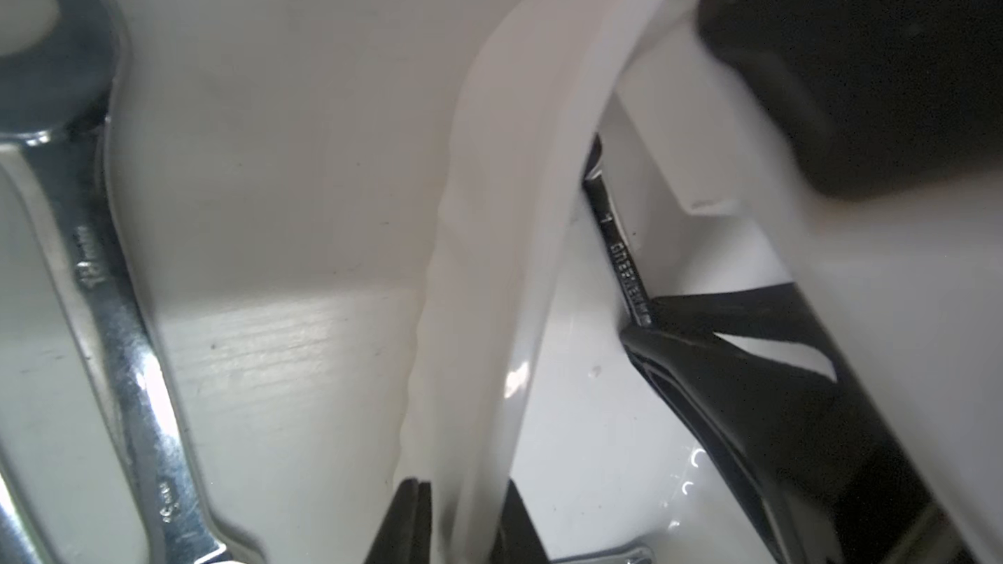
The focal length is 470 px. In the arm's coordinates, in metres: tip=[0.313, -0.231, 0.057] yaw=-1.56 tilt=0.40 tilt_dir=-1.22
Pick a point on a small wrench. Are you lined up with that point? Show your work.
Small wrench: pixel (628, 560)
Going straight down, the gripper lands at: (403, 367)
Error right in the picture ≈ 0.092 m
Error up in the picture ≈ -0.111 m
Picture right, in the arm's axes = (cos(yaw), sin(yaw)) = (cos(-1.56), sin(-1.56)) = (0.011, -1.000)
Picture up, in the arm's axes = (-sin(yaw), cos(yaw)) = (1.000, 0.011)
Move = error right × picture right + error up × picture up = 0.092 × (0.011, -1.000) + (-0.111) × (1.000, 0.011) = (-0.110, -0.093) m
New position = tip + move = (0.313, -0.231) + (-0.110, -0.093) = (0.203, -0.324) m
Length of the move = √((-0.110)² + (-0.093)²) = 0.144 m
Lined up (within 0.02 m)? 0.144 ≥ 0.02, so no
